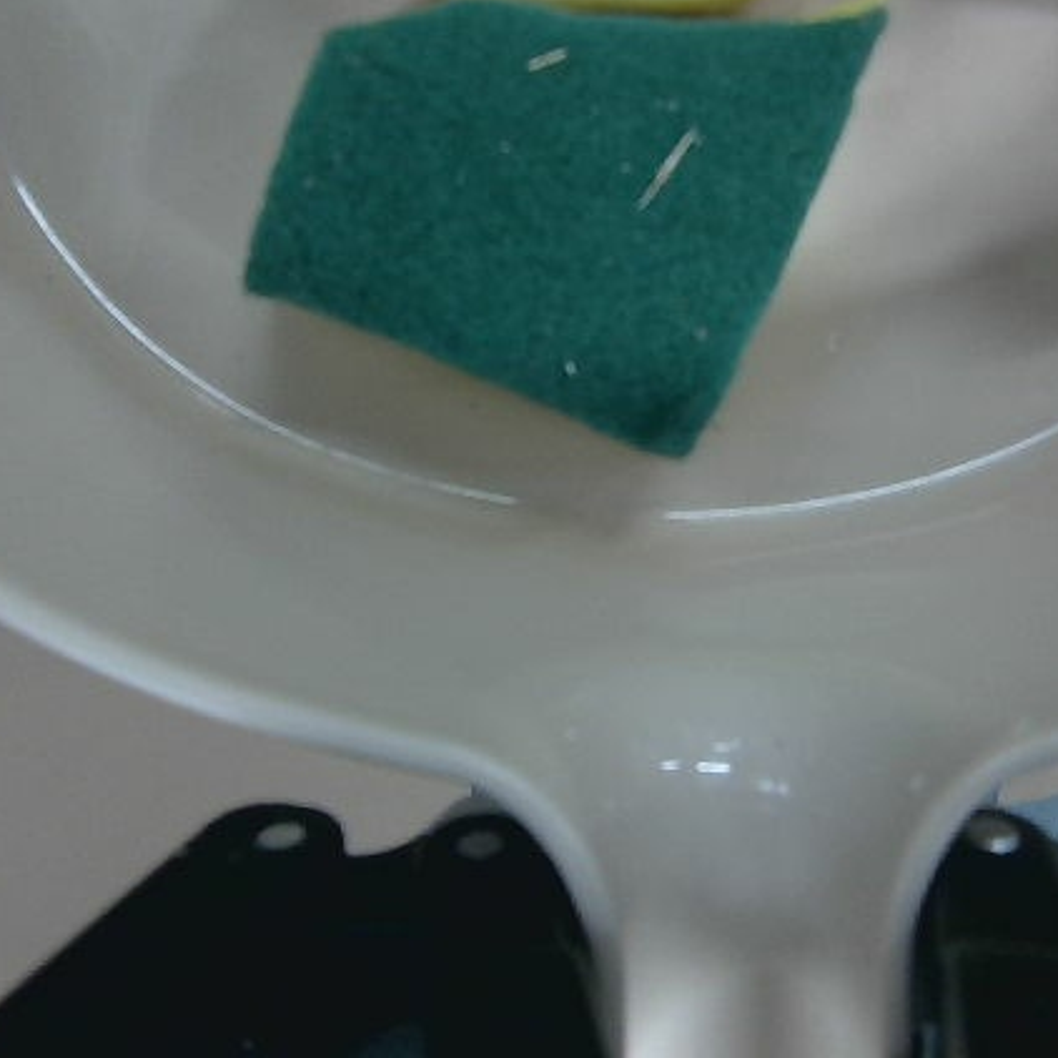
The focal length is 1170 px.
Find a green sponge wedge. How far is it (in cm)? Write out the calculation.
Position in the image: (562, 206)
Opposite edges: (320, 51), (794, 242)
Apparent size = sqrt((794 - 320)**2 + (242 - 51)**2) = 511 px
Physical size ~ 6.7 cm
Distance = focal length * physical size / apparent size = 1170 * 6.7 / 511 = 15.3 cm
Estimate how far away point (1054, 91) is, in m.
0.172
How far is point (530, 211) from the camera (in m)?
0.156
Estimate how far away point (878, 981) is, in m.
0.105
